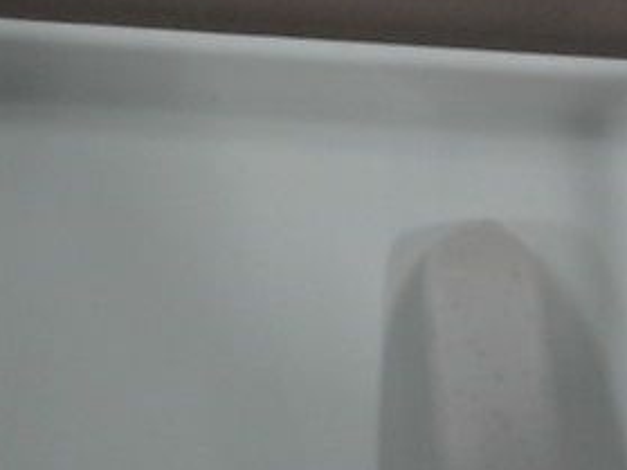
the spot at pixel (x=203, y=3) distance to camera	17 cm.
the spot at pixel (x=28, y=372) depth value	17 cm.
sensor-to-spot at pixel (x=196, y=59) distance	16 cm.
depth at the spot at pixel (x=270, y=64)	15 cm.
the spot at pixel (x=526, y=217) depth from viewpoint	16 cm.
